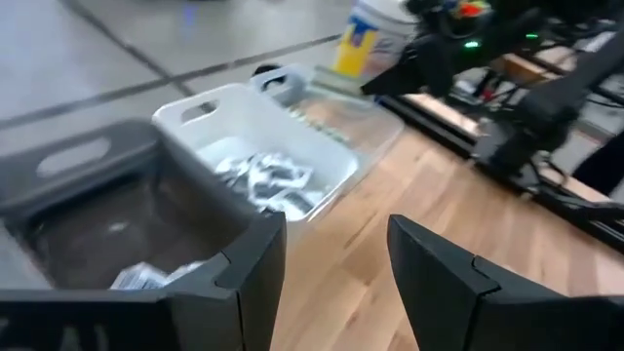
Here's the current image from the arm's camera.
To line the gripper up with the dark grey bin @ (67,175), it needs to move 23.3 cm to the left.
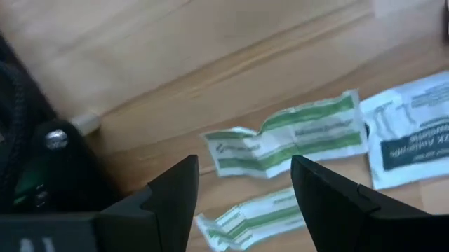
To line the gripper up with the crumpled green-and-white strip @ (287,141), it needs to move 2.3 cm to the right.
